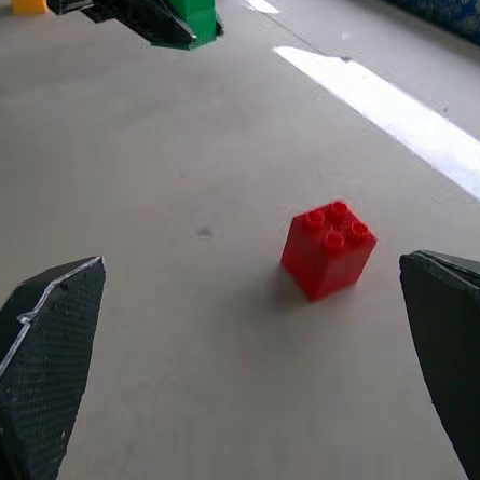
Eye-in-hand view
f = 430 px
1. What width must the gripper clear to close on the red cube at (328, 247)? Give it in cm.
Close to 4.7 cm.
